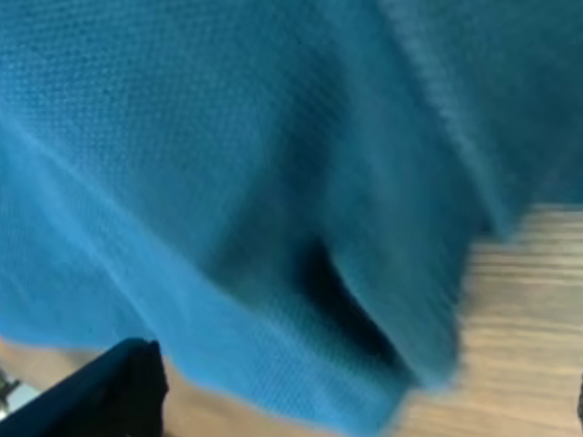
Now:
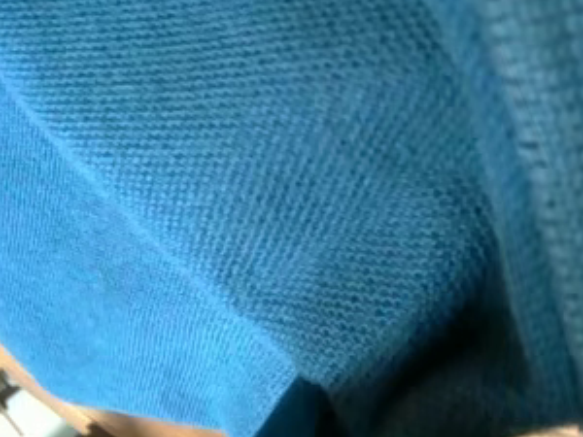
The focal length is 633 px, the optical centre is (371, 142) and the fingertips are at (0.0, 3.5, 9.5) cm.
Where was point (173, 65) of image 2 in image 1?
out of view
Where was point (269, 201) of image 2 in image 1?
[132, 88]
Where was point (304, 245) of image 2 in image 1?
[175, 130]
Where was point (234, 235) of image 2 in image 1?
[108, 128]
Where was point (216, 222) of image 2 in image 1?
[91, 116]
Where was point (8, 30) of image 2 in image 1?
out of view
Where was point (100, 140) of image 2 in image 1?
out of view
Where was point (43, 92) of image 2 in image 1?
out of view
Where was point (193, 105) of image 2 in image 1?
[55, 8]
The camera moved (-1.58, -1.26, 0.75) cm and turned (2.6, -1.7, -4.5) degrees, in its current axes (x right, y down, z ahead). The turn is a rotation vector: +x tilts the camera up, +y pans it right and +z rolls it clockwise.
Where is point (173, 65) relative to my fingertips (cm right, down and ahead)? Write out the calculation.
Same point in image 1: out of view, so can't triangulate
Depth ≈ 7.8 cm
Right of the camera = (x - centre x) · depth / focal length = (173 - 371) · 7.8 / 633 = -2.4 cm
Down from the camera = (y - centre y) · depth / focal length = (65 - 142) · 7.8 / 633 = -0.9 cm
From the fingertips = (right, down, depth) - fingertips = (-2.4, -0.9, 7.8) - (0.0, 3.5, 9.5) = (-2.4, -4.4, -1.7) cm
If I closed now, would that point be between the fingertips? no
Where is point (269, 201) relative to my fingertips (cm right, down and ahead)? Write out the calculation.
Same point in image 1: (132, 88)
Lens distortion: small
Without the rotation = (132, 88) rotated by (-2.6, 1.7, 4.5) degrees = (158, 100)
Shift in x = 158 - 269 = -111 px
Pixels from centre = 158 - 371 = -213 px
Depth = (focal length · move right - pixels from centre · move ahead) / shift = (633 · (-1.58) - (-213) · 0.75) / (-111) = (-1000.14 - (-159.75)) / (-111) = -840.39 / (-111) = 7.6 cm
Right of the camera = (x - centre x) · depth / focal length = (269 - 371) · 7.6 / 633 = -1.2 cm
Down from the camera = (y - centre y) · depth / focal length = (201 - 142) · 7.6 / 633 = 0.7 cm
From the fingertips = (right, down, depth) - fingertips = (-1.2, 0.7, 7.6) - (0.0, 3.5, 9.5) = (-1.2, -2.8, -1.9) cm
If I closed now, would that point be between the fingertips? no
